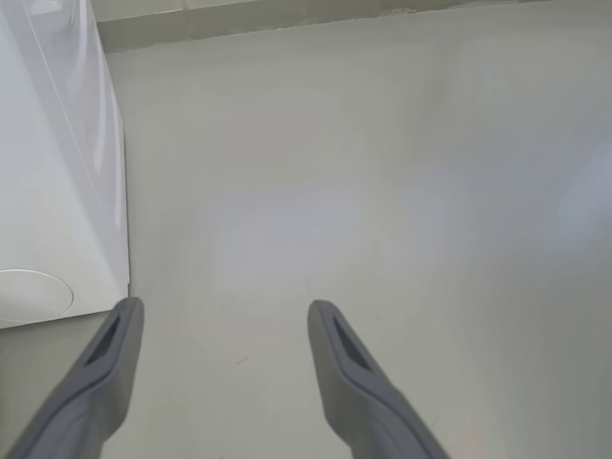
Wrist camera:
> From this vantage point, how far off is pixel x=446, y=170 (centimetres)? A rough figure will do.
around 71 centimetres
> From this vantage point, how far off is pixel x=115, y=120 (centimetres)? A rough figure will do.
around 61 centimetres
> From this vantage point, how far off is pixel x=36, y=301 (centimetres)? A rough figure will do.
around 41 centimetres
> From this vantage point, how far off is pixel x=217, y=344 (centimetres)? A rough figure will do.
around 48 centimetres
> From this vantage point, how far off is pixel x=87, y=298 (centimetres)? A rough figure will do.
around 44 centimetres
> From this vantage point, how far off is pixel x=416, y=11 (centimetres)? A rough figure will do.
around 107 centimetres
